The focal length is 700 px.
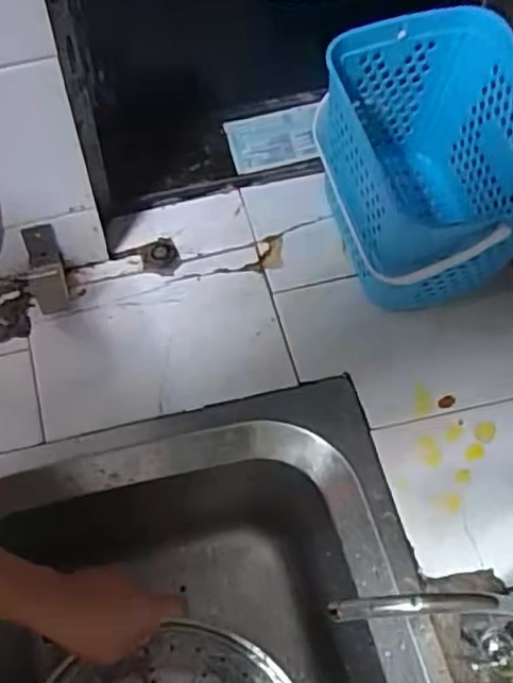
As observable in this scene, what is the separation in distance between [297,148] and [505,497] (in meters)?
0.37

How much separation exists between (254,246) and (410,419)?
8.42 inches

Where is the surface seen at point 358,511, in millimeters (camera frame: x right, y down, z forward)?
(80, 137, 550)

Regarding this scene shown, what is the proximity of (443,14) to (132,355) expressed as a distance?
374 millimetres

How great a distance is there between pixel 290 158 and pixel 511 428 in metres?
0.32

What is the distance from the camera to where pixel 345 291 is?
65.2 centimetres

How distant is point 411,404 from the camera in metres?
0.60

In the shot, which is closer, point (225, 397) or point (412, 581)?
point (412, 581)

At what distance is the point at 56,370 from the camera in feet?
1.96

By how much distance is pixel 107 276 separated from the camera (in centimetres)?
64.9

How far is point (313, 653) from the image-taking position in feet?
2.30

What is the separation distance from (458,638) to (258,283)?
0.34m

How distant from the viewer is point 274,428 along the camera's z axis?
1.903 feet

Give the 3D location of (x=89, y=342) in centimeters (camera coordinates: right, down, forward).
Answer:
(-15.1, 0.3, 61.9)

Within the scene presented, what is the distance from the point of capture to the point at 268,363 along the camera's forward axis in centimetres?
61.5

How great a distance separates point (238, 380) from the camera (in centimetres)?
60.6

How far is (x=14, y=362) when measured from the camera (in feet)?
1.98

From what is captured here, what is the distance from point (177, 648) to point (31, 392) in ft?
0.84

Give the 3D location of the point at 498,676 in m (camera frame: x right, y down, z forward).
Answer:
(0.173, 0.243, 0.496)
